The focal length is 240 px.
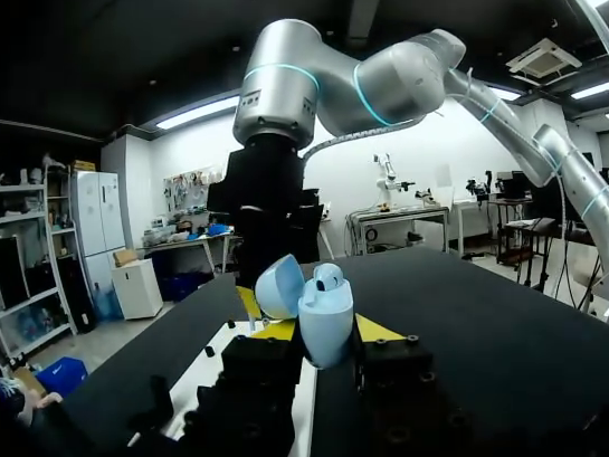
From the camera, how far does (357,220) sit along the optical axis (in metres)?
2.30

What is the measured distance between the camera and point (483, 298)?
0.28 meters

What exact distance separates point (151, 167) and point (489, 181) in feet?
16.95

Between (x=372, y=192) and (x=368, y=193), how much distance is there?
62 mm

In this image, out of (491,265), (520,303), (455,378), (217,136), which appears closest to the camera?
(455,378)

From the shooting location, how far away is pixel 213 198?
258 millimetres

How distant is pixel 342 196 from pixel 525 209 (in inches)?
101.53

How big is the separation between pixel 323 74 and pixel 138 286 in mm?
2732

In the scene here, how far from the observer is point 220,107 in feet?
8.99

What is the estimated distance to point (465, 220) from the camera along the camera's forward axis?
9.289 feet

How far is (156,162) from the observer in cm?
332.0

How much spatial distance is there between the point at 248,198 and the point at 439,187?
10.017ft

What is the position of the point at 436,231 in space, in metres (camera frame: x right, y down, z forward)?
(1.734, 0.046, 2.771)

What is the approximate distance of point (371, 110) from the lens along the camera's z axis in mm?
247

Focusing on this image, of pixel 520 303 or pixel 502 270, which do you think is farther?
pixel 502 270

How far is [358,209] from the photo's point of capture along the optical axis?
2998mm

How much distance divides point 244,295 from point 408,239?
118.75 inches

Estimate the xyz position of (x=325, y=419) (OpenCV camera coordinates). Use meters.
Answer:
(0.013, 0.164, 0.153)

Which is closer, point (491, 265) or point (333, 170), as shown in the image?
point (491, 265)

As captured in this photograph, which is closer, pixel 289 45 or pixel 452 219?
pixel 289 45

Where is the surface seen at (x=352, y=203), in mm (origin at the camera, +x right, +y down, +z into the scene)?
(620, -320, 3005)

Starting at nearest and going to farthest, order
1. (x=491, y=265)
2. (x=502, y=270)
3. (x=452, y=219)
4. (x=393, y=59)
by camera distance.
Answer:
1. (x=393, y=59)
2. (x=502, y=270)
3. (x=491, y=265)
4. (x=452, y=219)

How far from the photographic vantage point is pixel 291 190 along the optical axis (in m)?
0.24
